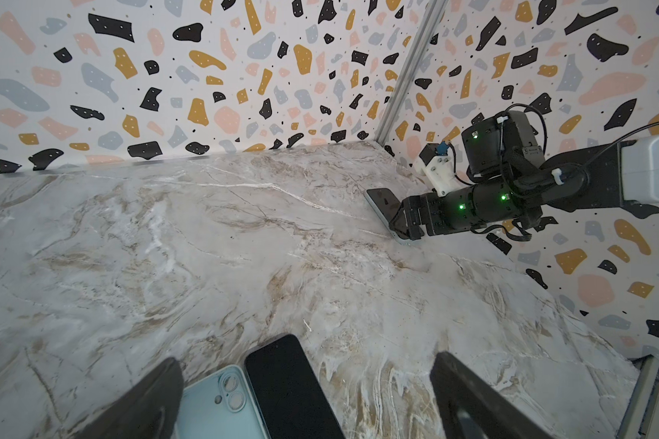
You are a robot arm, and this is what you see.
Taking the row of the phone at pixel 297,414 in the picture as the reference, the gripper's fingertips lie above it.
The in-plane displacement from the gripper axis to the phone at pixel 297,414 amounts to 0.3 in to the left and 8.1 in down.
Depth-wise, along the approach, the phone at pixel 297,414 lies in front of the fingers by 4.0 in.
